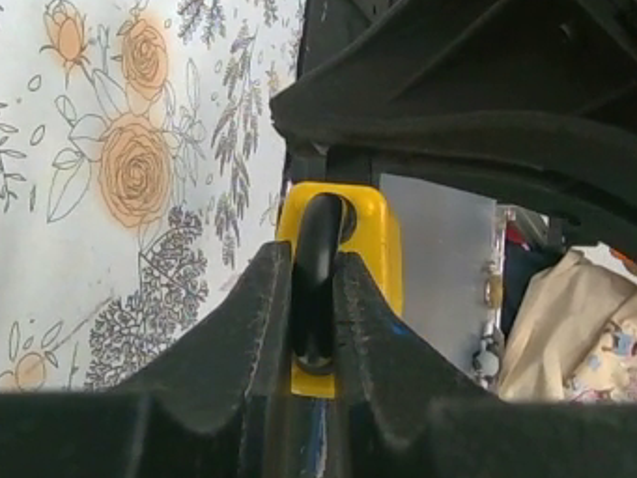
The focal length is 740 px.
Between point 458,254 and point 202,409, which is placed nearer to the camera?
point 202,409

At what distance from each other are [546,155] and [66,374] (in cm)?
16.2

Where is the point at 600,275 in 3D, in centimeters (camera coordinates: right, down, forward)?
(41.3, 5.2, 107.7)

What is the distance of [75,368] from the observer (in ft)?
0.783

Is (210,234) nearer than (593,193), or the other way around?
(593,193)

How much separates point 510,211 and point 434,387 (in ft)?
2.763

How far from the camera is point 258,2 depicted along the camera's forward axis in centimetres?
33.3

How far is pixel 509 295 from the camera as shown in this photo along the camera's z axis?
1046 millimetres

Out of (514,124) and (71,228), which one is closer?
(514,124)

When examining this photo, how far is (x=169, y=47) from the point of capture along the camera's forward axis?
0.273 metres

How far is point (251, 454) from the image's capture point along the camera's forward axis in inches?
2.98

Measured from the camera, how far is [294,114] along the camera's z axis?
0.643ft

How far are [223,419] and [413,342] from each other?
3.7 centimetres

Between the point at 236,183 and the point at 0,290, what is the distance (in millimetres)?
131

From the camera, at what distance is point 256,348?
0.311ft

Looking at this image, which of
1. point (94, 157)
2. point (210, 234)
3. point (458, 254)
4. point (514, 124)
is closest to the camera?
point (514, 124)

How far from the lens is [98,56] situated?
0.239m

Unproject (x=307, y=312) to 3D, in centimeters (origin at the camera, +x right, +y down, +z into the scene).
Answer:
(-0.2, 1.3, 12.9)

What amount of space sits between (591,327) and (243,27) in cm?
86.2

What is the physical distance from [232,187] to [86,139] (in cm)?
9.1

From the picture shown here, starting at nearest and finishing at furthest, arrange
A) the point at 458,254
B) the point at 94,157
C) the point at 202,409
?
the point at 202,409 < the point at 94,157 < the point at 458,254

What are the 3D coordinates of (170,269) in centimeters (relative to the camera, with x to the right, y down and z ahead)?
(-5.6, 1.1, 28.2)

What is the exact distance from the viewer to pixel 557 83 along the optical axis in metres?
0.165
